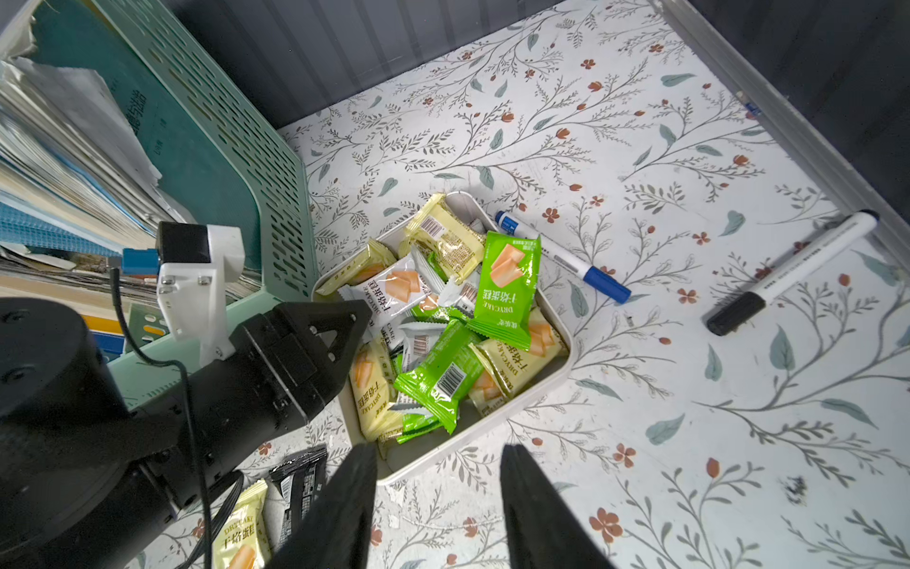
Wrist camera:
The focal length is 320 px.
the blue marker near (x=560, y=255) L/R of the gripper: right
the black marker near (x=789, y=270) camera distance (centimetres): 24.3
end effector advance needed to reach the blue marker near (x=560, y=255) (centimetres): 21.7
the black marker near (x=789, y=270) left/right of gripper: right
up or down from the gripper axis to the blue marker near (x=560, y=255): down
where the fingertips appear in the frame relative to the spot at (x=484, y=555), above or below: above
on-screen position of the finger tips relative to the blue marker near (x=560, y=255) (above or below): below
